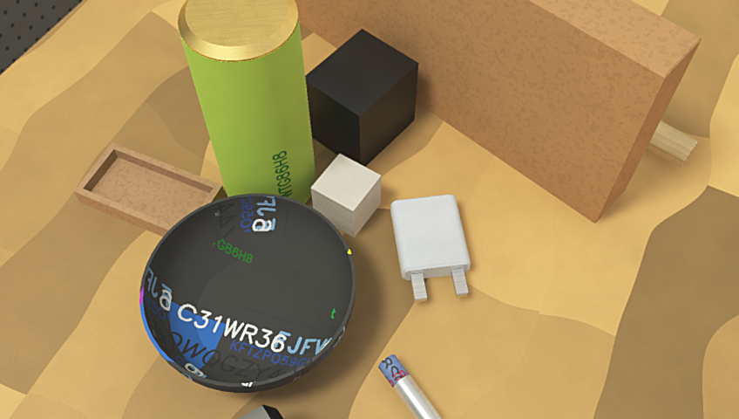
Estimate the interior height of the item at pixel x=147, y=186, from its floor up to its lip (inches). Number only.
0.3
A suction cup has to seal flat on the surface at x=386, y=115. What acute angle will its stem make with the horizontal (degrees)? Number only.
0
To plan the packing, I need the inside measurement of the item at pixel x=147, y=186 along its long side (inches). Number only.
2.7
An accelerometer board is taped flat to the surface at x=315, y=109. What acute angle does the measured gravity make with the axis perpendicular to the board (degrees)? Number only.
90
